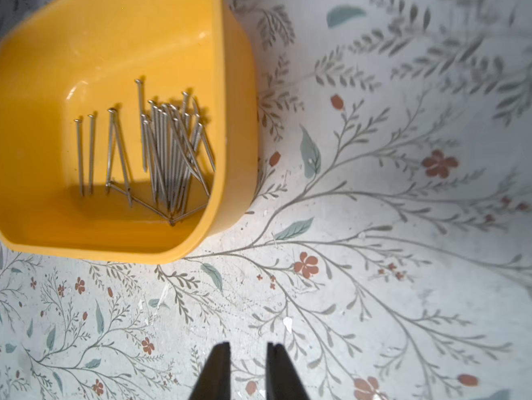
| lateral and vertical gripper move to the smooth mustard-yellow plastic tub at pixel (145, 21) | left 8.1 cm / up 11.0 cm |
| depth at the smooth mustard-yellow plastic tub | 20.2 cm |
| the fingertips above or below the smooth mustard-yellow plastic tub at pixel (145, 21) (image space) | below |
